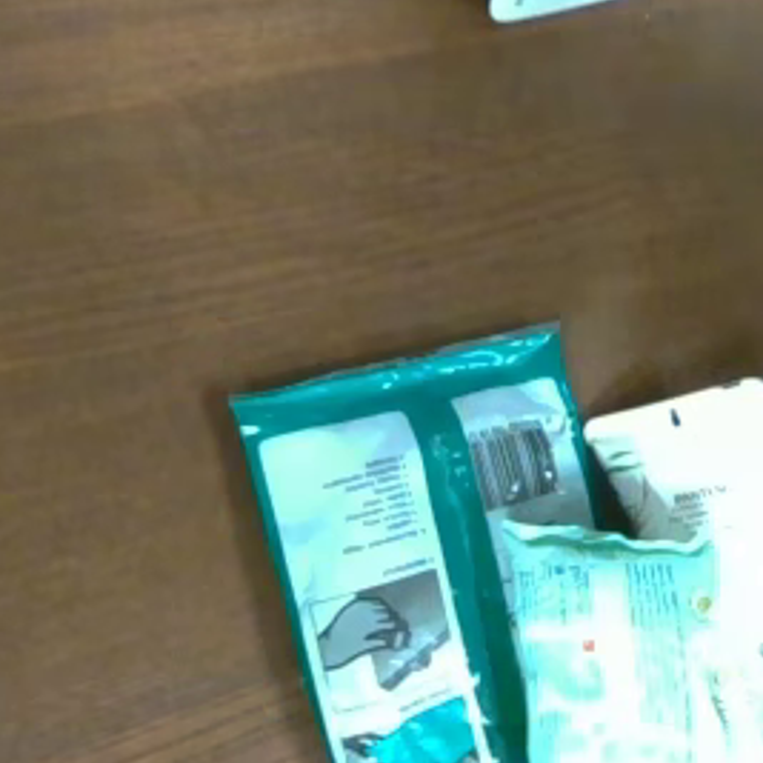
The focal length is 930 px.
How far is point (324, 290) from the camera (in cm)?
39.5
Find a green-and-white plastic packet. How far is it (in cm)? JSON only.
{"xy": [687, 450], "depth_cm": 37.6}
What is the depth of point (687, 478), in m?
0.370
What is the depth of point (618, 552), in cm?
34.5
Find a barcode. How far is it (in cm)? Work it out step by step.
Pixel: (515, 467)
Endpoints: (505, 427), (524, 502)
Size in the image = √((524 − 505)² + (502 − 427)²) = 77 px
Actual size ≈ 3.1 cm
Depth = focal length × actual size / size in the image = 930 × 3.1 / 77 = 37.4 cm
